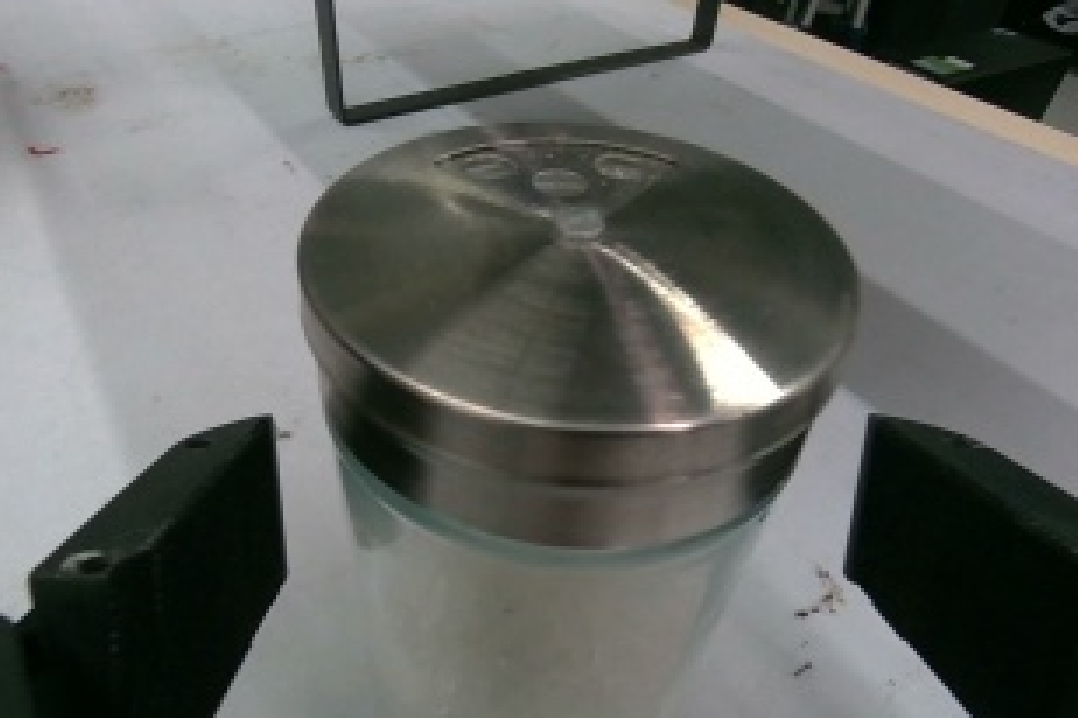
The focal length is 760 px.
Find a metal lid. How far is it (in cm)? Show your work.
Location: (579, 288)
Opposite edges: (309, 337), (848, 337)
Apparent span = 848 - 309 = 539 px
Real span ≈ 4.3 cm
Depth = focal length * real span / apparent span = 760 * 4.3 / 539 = 6.1 cm
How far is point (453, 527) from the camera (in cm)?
6.3
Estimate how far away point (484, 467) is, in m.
0.056
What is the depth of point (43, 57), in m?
0.354
